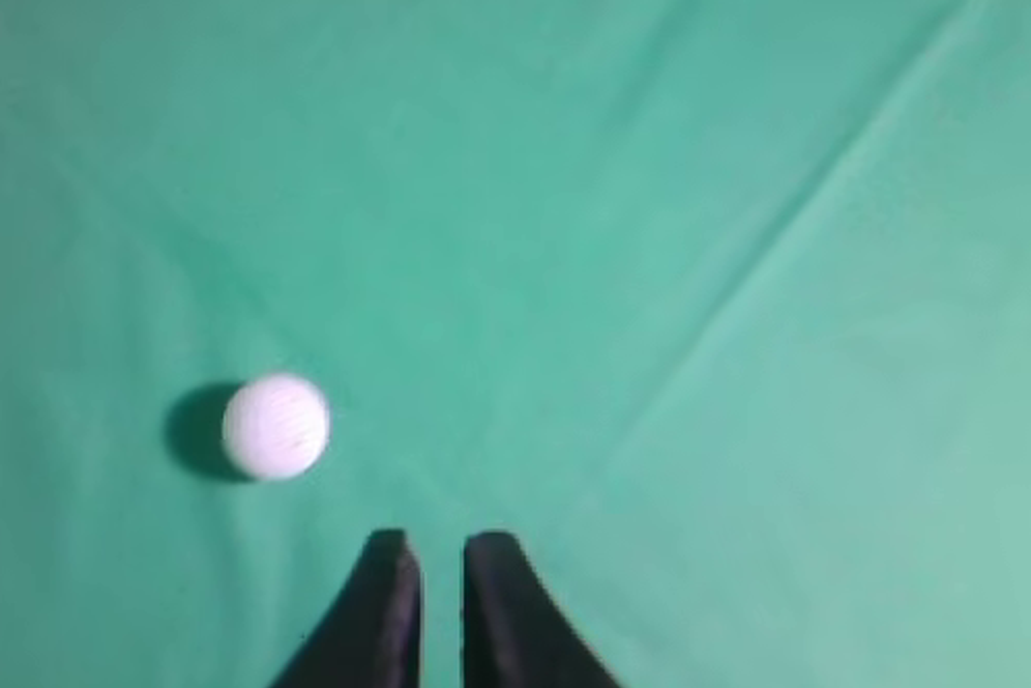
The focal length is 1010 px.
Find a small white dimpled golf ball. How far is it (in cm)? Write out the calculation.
Pixel: (278, 417)
Edges: (276, 374), (276, 479)
Span in pixels = 479 - 374 = 105 px
Physical span ≈ 4.1 cm
Depth = focal length * physical span / span in pixels = 1010 * 4.1 / 105 = 39.4 cm
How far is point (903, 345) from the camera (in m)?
0.44
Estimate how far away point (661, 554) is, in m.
0.41
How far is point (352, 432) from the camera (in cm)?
42.6
